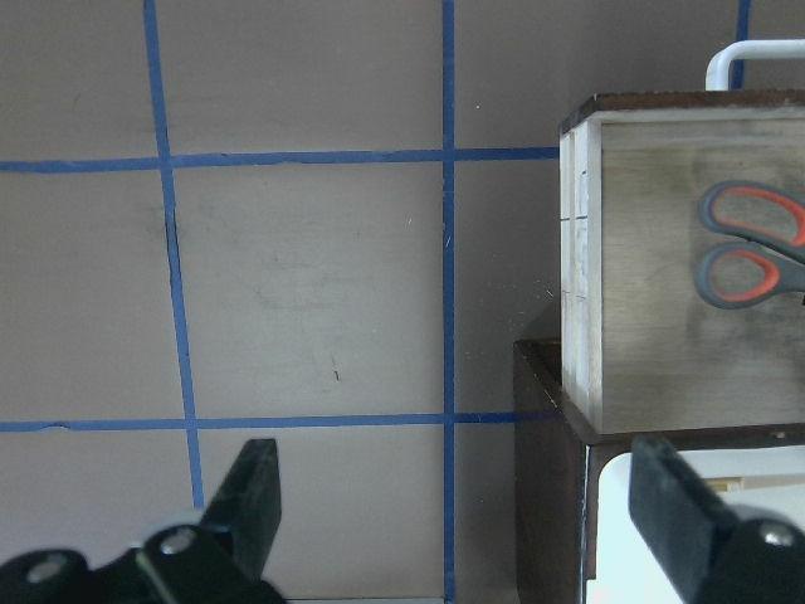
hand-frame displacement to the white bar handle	right by 183 mm, up by 145 mm and forward by 225 mm
